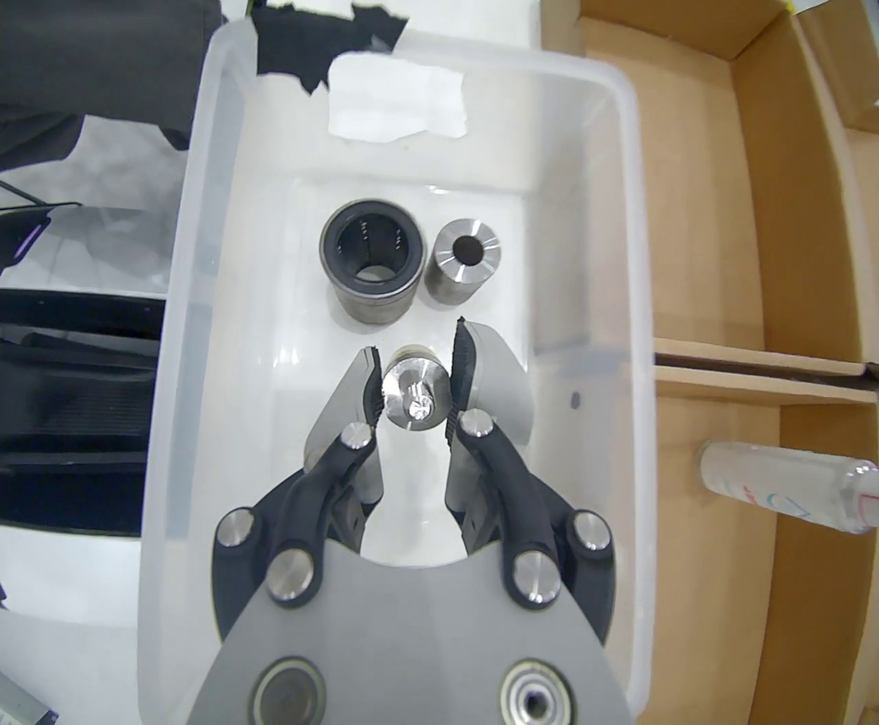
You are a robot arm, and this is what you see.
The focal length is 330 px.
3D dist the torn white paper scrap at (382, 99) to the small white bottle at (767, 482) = 31 centimeters
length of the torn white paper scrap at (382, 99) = 7 centimeters
